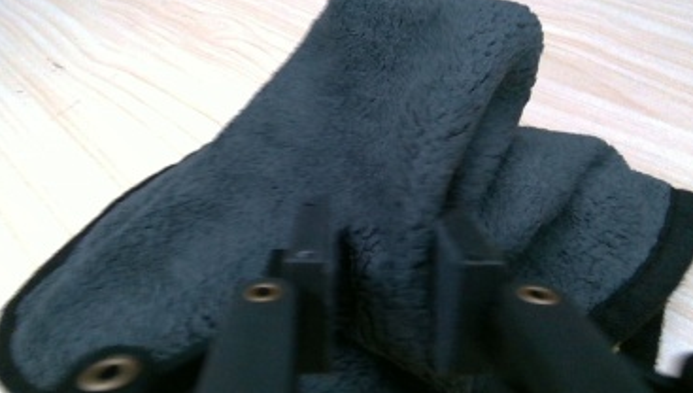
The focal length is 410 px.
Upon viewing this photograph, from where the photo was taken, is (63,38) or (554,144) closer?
(554,144)

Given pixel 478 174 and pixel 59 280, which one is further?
pixel 59 280

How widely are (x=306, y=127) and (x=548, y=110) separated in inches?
4.67

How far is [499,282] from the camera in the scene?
7.1 centimetres

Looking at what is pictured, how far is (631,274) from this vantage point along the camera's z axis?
11.0 cm

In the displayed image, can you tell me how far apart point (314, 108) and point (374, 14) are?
0.034 meters

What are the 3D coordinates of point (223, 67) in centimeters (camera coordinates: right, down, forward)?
(-6.9, -7.3, 22.9)

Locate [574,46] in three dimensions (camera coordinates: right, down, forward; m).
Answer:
(0.115, -0.076, 0.209)

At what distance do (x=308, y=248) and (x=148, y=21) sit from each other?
25.9 centimetres

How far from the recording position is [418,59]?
0.324ft

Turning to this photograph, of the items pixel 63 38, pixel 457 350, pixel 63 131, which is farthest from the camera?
pixel 63 38

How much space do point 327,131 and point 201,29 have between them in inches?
6.99

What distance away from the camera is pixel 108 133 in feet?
0.683

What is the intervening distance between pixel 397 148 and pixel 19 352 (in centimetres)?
11.8

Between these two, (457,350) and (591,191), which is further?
(591,191)

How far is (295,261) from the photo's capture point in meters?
0.071

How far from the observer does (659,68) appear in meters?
0.193

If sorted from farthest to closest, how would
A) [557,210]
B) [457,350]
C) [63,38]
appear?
[63,38] > [557,210] > [457,350]

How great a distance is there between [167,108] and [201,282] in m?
0.140

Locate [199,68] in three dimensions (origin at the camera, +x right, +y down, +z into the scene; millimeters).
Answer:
(-84, -73, 231)

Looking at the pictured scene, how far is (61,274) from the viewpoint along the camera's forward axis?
0.426ft

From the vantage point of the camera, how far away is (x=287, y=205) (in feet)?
0.388

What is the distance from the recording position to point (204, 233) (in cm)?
12.1
